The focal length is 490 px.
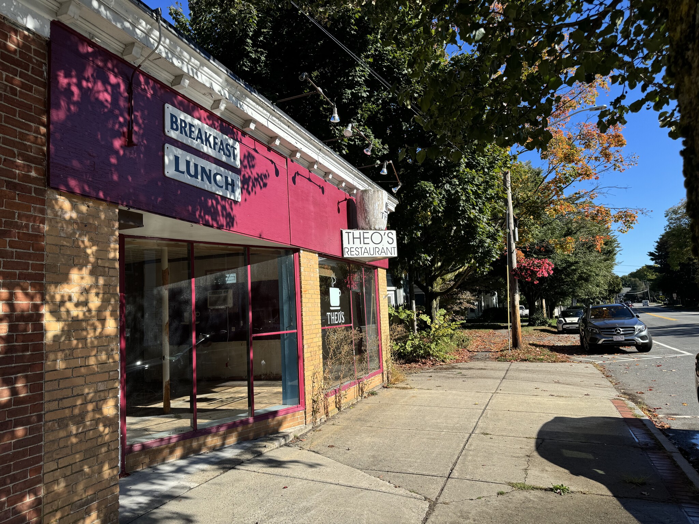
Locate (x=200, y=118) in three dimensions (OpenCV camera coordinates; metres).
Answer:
(-1.80, -1.74, 5.94)

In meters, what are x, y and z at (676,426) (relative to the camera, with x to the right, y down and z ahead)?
(5.15, 2.59, 7.71)

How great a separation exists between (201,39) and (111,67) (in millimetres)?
13596

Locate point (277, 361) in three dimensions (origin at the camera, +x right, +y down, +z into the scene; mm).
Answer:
(-1134, 1578, 7766)

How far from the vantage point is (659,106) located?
5.76 m

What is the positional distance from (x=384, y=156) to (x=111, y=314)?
41.5ft

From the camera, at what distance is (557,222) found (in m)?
32.3

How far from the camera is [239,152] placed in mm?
6648

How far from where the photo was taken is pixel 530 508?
4.73 meters

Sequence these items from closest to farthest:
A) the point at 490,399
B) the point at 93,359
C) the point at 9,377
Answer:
1. the point at 9,377
2. the point at 93,359
3. the point at 490,399

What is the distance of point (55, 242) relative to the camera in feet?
12.9

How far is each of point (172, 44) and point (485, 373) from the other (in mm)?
11161

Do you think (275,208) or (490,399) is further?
(490,399)

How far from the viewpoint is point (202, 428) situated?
6.24 metres

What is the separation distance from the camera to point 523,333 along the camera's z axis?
2625cm

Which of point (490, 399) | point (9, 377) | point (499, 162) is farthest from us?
point (499, 162)

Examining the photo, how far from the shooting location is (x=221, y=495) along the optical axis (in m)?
4.95

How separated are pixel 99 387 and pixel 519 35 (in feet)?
17.3

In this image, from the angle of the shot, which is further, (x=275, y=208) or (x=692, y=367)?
(x=692, y=367)

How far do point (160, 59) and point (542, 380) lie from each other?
425 inches

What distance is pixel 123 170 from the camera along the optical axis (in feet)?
15.2

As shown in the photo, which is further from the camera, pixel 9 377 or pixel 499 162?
pixel 499 162

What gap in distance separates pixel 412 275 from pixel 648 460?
513 inches
